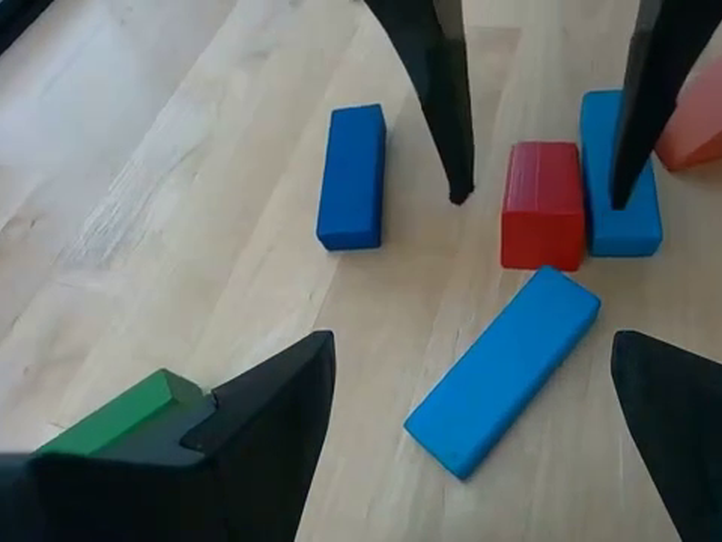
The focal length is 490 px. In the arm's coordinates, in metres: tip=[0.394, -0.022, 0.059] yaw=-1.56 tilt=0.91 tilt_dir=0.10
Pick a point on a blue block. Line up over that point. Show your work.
Blue block: at (630, 232)
Where the gripper would land: (475, 422)
Offset right in the picture ≈ 0.061 m
Offset up in the picture ≈ 0.065 m
Picture right, in the arm's axes = (cos(yaw), sin(yaw)) = (cos(-1.56), sin(-1.56)) = (0.011, -1.000)
Picture up, in the arm's axes = (-sin(yaw), cos(yaw)) = (1.000, 0.011)
Move = offset right × picture right + offset up × picture up = 0.061 × (0.011, -1.000) + 0.065 × (1.000, 0.011) = (0.066, -0.060) m
Goal = tip + move = (0.394, -0.022) + (0.066, -0.060) = (0.460, -0.082) m
Distance to move = √(0.066² + (-0.060)²) = 0.089 m
Lined up before the move (within 0.02 m)? 0.089 ≥ 0.02, so no
